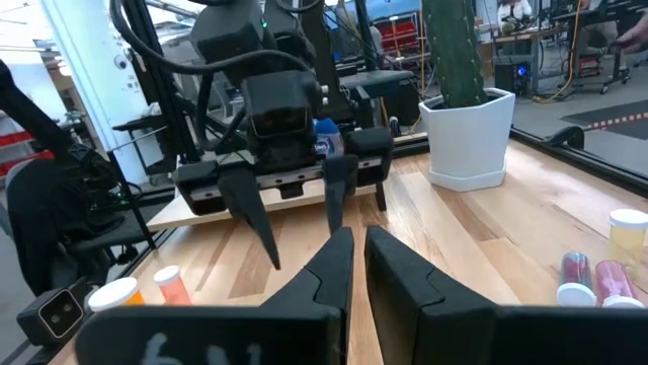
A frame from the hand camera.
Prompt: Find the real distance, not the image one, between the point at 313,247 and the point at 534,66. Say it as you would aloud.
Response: four hundred sixty-six centimetres

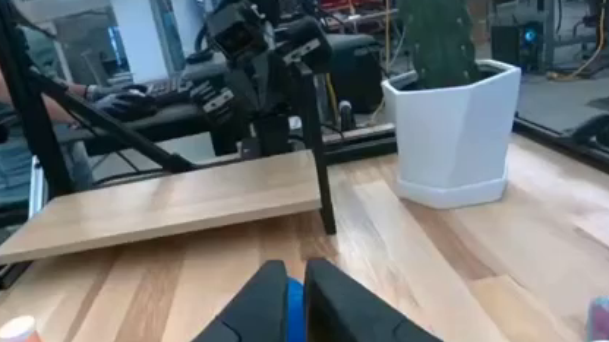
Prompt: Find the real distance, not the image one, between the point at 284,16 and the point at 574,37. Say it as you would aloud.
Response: four hundred sixty-seven centimetres

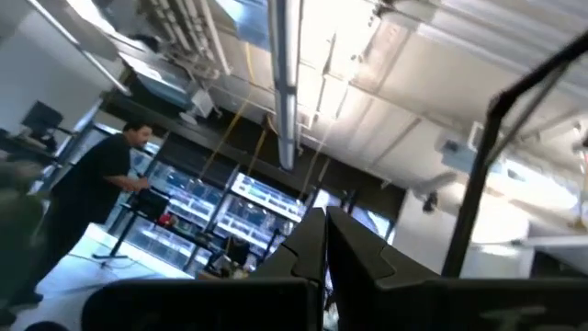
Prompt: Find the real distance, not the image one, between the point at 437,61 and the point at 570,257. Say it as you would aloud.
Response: three hundred sixty-seven centimetres

